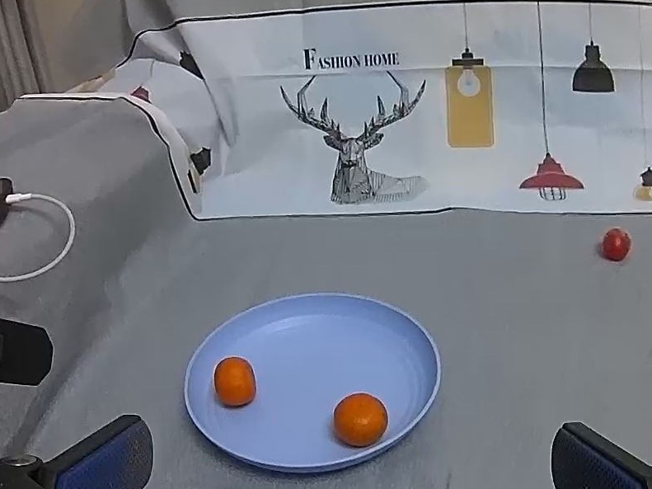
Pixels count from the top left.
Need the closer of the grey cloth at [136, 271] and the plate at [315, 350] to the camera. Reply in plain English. Checking the grey cloth at [136, 271] against the plate at [315, 350], the one with less depth is the plate.
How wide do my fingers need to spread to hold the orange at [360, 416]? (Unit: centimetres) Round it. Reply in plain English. Width-wise, the orange at [360, 416] comes in at 4 cm.
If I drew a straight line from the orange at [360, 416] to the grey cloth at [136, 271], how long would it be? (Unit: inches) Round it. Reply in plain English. Measured point to point, the orange at [360, 416] and the grey cloth at [136, 271] are 13 in apart.
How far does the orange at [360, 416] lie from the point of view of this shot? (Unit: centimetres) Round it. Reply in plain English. The camera is separated from the orange at [360, 416] by 42 cm.
